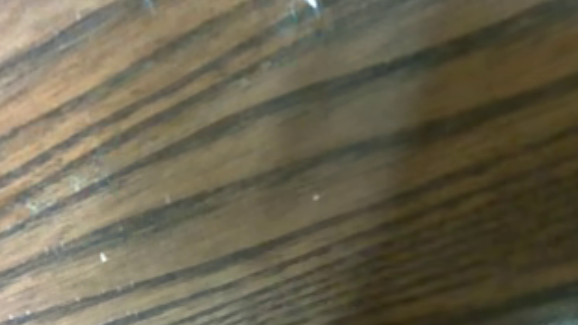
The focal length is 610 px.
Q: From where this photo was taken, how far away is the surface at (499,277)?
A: approximately 9 centimeters
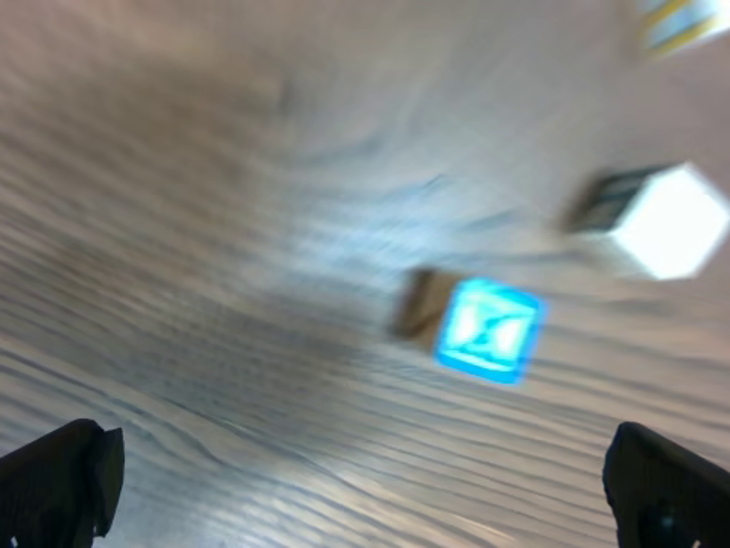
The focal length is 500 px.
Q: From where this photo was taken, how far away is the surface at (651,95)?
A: approximately 21 centimeters
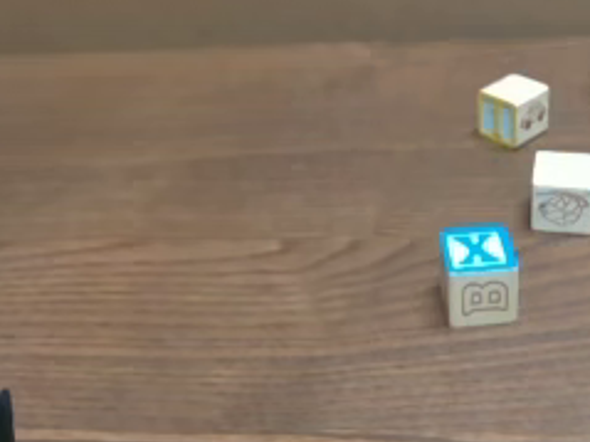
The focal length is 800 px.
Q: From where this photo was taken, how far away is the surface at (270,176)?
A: approximately 47 centimeters
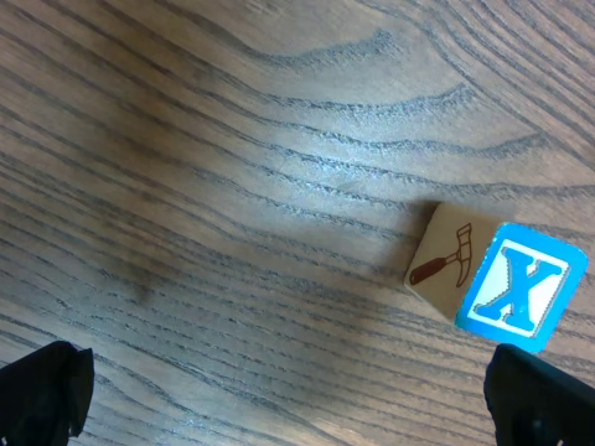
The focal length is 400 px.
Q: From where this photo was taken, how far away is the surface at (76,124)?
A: approximately 11 centimeters
